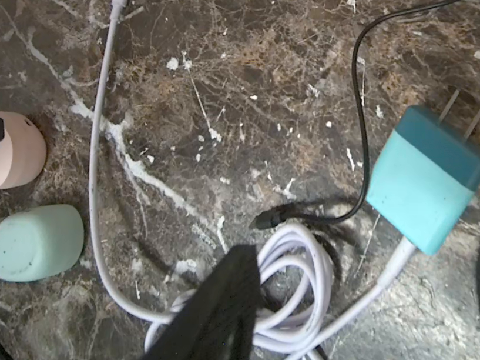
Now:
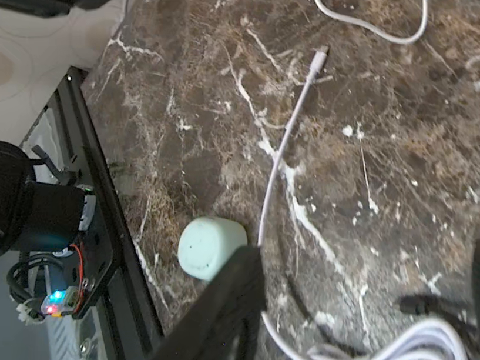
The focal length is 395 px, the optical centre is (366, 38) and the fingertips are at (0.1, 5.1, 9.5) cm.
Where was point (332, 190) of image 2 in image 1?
[168, 133]
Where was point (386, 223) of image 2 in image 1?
[231, 148]
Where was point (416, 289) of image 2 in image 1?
[272, 202]
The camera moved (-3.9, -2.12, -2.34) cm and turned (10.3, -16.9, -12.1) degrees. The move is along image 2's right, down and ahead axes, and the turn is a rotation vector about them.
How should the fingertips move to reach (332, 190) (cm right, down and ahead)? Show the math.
Match in image 1: (168, 133)
Lens distortion: small
Corrected for the turn = (168, 133) rotated by (-10.3, 16.9, 12.1) degrees = (271, 167)
Disparity in x = 271 − 332 = -61 px
Pixels from centre = 271 − 366 = -95 px
Depth = (focal length × move right − pixels from centre × move ahead) ÷ disparity = (395 × (-3.9) − (-95) × (-2.34)) ÷ (-61) = (-1540.5 − 222.3) ÷ (-61) = -1762.8 ÷ (-61) = 28.9 cm
Right of the camera ≈ -2.5 cm
Down from the camera ≈ 10.3 cm
From the fingertips = (right, down, depth) − fingertips = (-2.5, 10.3, 28.9) − (0.1, 5.1, 9.5) = (-2.6, 5.2, 19.4) cm
Between the fingers? no
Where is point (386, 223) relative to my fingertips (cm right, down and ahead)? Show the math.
Match in image 1: (231, 148)
Lens distortion: small
Corrected for the turn = (231, 148) rotated by (-10.3, 16.9, 12.1) degrees = (320, 200)
Disparity in x = 320 − 386 = -66 px
Pixels from centre = 320 − 366 = -46 px
Depth = (focal length × move right − pixels from centre × move ahead) ÷ disparity = (395 × (-3.9) − (-46) × (-2.34)) ÷ (-66) = (-1540.5 − 107.64) ÷ (-66) = -1648.14 ÷ (-66) = 25.0 cm
Right of the camera ≈ 1.2 cm
Down from the camera ≈ 10.9 cm
From the fingertips = (right, down, depth) − fingertips = (1.2, 10.9, 25.0) − (0.1, 5.1, 9.5) = (1.1, 5.8, 15.5) cm
Between the fingers? no
